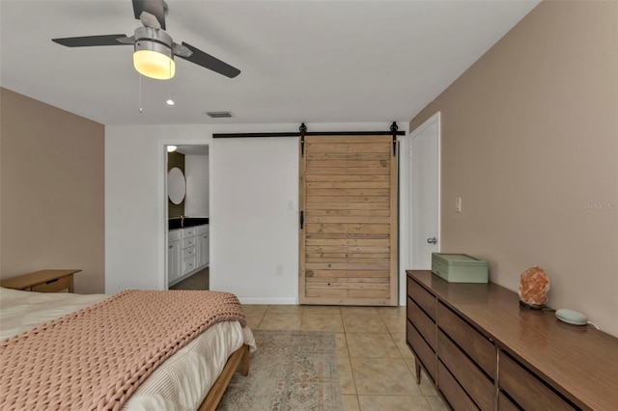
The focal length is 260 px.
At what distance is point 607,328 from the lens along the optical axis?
1.04m

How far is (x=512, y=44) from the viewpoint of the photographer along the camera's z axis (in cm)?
156

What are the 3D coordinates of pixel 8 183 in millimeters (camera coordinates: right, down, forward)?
(-2815, -203, 2465)

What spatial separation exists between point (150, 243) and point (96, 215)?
0.75m

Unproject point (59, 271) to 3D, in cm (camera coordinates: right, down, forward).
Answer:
(-256, 68, 270)

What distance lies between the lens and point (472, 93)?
196 centimetres

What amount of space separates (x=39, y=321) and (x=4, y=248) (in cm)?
152

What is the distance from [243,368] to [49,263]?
2.50m

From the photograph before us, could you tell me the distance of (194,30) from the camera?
1584mm

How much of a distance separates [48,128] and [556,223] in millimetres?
4370

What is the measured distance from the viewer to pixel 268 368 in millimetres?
2129

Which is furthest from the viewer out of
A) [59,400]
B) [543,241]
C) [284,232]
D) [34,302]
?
[284,232]

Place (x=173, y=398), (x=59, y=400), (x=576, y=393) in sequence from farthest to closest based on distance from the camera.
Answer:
(x=173, y=398), (x=59, y=400), (x=576, y=393)

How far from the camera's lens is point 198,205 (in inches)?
214

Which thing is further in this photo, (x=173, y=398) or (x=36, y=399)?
(x=173, y=398)

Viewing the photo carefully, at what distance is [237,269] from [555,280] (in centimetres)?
315

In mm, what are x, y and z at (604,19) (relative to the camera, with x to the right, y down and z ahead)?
(1192, -748, 1061)

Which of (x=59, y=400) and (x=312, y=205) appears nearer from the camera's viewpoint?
(x=59, y=400)

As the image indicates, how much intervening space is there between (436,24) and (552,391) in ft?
5.84

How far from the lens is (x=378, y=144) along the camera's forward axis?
337cm

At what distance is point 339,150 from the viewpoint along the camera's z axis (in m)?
3.39

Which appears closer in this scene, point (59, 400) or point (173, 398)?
point (59, 400)

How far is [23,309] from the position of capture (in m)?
1.76
